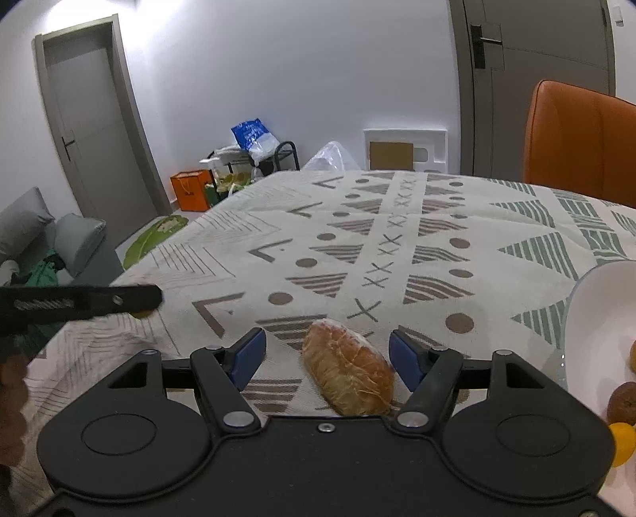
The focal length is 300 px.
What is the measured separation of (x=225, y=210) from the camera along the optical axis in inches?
15.45

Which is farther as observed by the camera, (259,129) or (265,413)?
(259,129)

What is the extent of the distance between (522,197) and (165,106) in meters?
2.655

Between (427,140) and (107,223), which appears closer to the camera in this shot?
(427,140)

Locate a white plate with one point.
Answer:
(593, 317)

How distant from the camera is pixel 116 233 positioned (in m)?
2.095

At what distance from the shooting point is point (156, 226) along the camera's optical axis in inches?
90.30

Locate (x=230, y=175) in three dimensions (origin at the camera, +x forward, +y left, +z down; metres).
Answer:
(1.947, 0.677, -0.613)

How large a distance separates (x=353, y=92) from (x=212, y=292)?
1.554m

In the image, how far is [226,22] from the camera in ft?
4.550

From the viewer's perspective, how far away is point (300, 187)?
1.355 ft

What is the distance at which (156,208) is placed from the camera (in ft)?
8.016

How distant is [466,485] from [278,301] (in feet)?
0.618

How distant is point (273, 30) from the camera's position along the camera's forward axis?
1349 mm

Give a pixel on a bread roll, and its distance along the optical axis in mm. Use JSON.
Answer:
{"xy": [349, 374], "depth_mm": 149}

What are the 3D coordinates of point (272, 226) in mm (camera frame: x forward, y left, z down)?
(328, 60, -41)

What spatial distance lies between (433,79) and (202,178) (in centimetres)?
179.5

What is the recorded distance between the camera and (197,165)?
2218 millimetres
